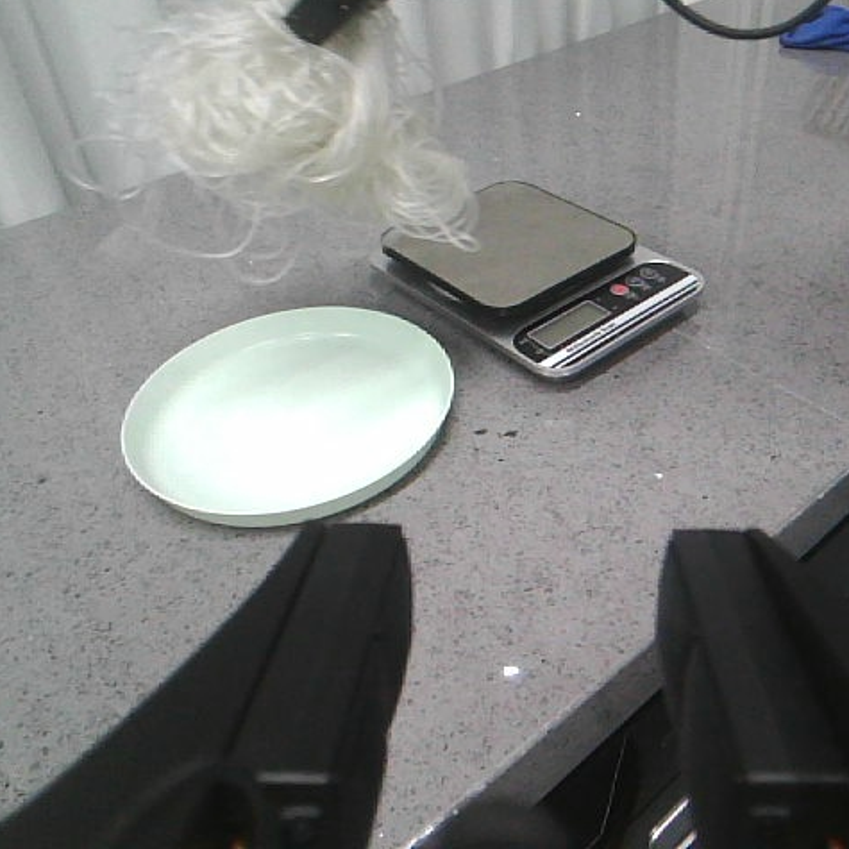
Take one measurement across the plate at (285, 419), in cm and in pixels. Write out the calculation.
Physical span ≈ 17.9 cm
Edges: (126, 458), (453, 376)
Span in the image = √((453 − 126)² + (458 − 376)²) = 337 px
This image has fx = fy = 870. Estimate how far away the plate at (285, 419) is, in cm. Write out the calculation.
Depth = focal length × physical span ÷ span in the image = 870 × 17.9 ÷ 337 = 46.2 cm
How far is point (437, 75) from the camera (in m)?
0.949
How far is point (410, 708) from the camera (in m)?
0.365
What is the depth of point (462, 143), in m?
0.833
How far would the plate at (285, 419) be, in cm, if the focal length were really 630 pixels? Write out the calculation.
Depth = focal length × physical span ÷ span in the image = 630 × 17.9 ÷ 337 = 33.5 cm
